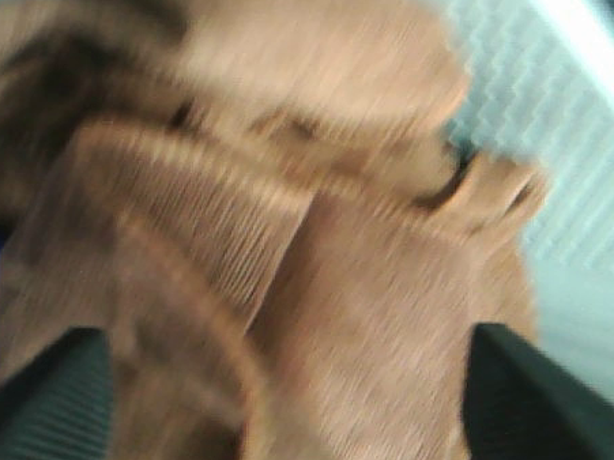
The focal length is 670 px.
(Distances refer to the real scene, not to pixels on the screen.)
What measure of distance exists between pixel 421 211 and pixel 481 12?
0.061 meters

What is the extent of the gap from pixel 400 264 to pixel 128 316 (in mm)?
90

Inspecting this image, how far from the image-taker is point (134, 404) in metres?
0.147

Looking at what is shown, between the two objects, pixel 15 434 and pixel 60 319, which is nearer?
pixel 15 434

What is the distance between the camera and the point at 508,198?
0.676 feet

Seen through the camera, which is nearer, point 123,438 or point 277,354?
point 123,438

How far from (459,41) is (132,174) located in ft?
0.302

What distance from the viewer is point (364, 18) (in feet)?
0.519

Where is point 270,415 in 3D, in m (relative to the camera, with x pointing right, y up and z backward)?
(-0.006, -0.032, -0.118)

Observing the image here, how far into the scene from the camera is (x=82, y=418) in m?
0.105

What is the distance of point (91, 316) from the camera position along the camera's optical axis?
14.3 centimetres

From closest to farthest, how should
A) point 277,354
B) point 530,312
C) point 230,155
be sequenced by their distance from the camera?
1. point 230,155
2. point 277,354
3. point 530,312

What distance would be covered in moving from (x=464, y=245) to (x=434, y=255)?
11 mm

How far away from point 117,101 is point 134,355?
0.065 meters

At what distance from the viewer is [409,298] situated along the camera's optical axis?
0.669 feet

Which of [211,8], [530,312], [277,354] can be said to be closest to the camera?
[211,8]

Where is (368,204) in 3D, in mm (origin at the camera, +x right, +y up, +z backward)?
(18, 8, -203)

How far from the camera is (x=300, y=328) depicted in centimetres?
20.5

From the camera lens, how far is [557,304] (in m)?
0.263

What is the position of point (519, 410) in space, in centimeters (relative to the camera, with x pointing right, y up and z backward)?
(3.1, -2.6, -10.0)

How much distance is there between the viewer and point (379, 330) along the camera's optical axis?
0.206 metres

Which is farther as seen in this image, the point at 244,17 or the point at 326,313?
the point at 326,313

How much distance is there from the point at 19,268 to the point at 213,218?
4.4 cm
